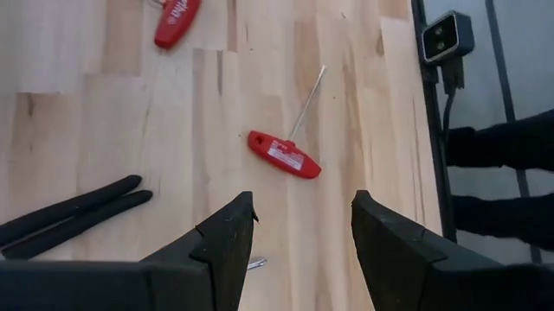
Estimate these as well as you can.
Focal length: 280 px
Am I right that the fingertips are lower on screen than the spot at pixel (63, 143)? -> Yes
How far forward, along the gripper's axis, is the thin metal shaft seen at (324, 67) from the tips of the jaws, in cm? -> 22.5 cm
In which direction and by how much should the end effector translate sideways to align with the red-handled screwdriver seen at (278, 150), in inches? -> 0.4 in to the left
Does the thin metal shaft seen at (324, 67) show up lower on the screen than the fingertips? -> No
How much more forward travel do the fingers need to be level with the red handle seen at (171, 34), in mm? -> 174 mm
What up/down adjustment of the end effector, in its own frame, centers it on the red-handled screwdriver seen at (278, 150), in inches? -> 1.1 in down
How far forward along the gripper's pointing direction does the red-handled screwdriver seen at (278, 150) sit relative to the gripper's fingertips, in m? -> 0.151 m
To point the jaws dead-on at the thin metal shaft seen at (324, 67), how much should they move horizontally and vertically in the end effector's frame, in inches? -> 1.5 in to the right; 1.7 in up
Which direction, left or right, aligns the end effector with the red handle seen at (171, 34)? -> Left
